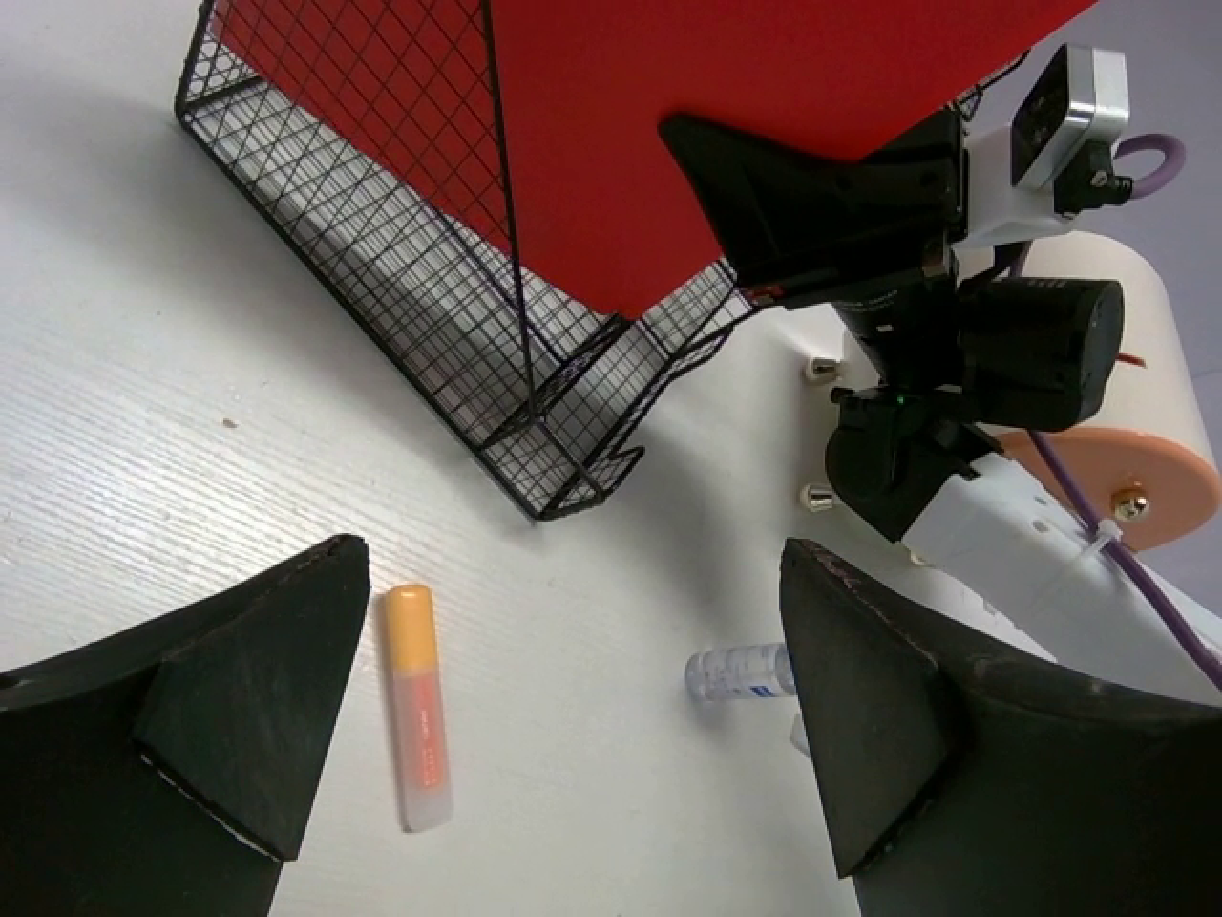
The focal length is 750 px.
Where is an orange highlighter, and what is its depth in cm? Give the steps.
Location: (426, 797)
Edges: (409, 585), (428, 829)
Span in pixels = √((428 - 409)² + (829 - 585)²) = 245 px
True span ≈ 12.0 cm
Depth = focal length · true span / span in pixels = 750 · 12.0 / 245 = 36.7 cm
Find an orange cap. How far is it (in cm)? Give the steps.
Location: (409, 602)
Edges: (406, 585), (415, 670)
Span in pixels = √((415 - 406)² + (670 - 585)²) = 85 px
True span ≈ 4.3 cm
Depth = focal length · true span / span in pixels = 750 · 4.3 / 85 = 37.9 cm
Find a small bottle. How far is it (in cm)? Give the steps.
Location: (757, 669)
Edges: (738, 647), (741, 697)
Span in pixels = √((741 - 738)² + (697 - 647)²) = 50 px
True span ≈ 3.0 cm
Depth = focal length · true span / span in pixels = 750 · 3.0 / 50 = 45.0 cm
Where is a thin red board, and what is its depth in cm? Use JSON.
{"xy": [829, 77], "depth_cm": 27.2}
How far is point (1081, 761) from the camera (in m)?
0.053
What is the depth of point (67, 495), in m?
0.321
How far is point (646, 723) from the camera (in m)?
0.470
